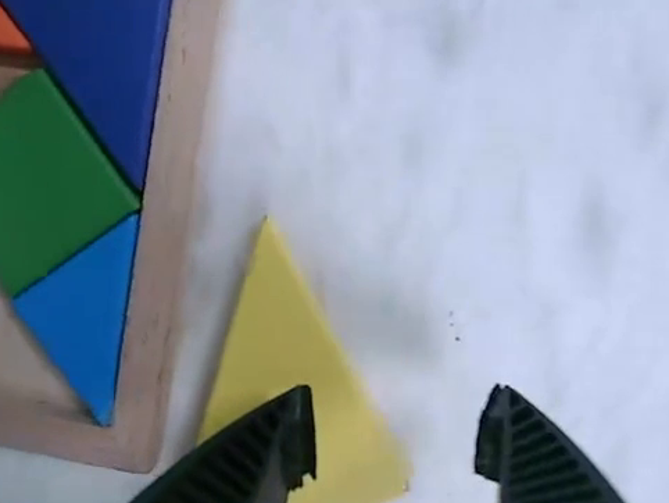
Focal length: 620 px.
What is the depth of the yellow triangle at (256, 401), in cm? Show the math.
Actual span ≈ 4.0 cm
Edge pixels: (197, 436), (344, 351)
Span in pixels = √((344 - 197)² + (436 - 351)²) = 170 px
Distance = focal length · actual span / span in pixels = 620 · 4.0 / 170 = 14.6 cm
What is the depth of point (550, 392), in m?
0.141
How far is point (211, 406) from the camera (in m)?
0.142
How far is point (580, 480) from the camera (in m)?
0.099
